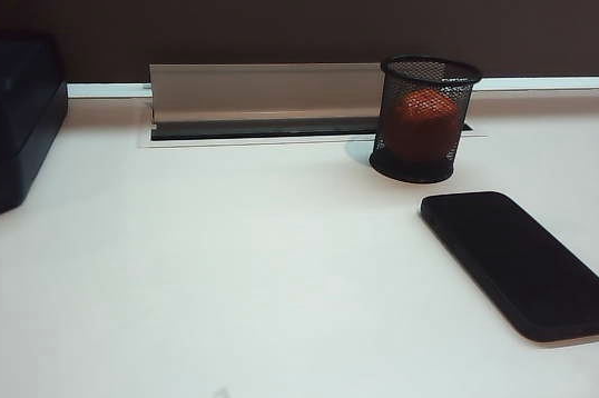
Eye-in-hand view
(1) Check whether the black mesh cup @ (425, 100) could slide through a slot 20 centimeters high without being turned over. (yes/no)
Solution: Yes
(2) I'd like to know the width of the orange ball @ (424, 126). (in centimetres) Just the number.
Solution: 6.7
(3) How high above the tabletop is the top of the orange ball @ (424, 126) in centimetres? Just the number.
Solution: 7.5
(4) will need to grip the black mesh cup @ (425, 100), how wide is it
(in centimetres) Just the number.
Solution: 7.4
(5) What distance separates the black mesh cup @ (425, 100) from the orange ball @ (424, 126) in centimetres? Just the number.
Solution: 2.2
